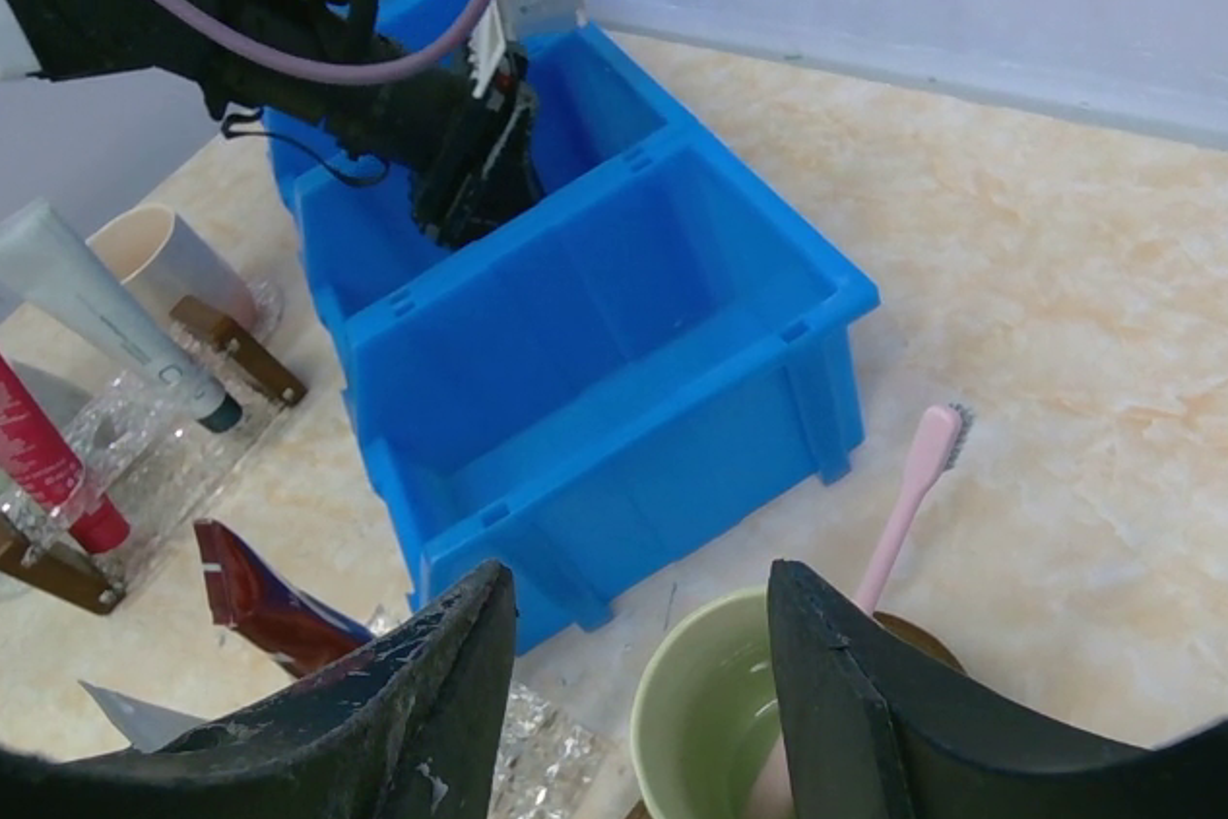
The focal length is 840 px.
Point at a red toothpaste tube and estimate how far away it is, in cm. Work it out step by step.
Location: (282, 620)
Edge pixels: (243, 636), (283, 581)
Size in the image = √((283 - 243)² + (636 - 581)²) = 68 px
Actual size ≈ 2.2 cm
Depth = focal length × actual size / size in the image = 840 × 2.2 / 68 = 27.2 cm
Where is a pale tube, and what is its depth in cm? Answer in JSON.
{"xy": [35, 257], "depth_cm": 44.0}
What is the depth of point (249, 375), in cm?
53.5
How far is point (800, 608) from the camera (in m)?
0.118
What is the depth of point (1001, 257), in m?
0.456
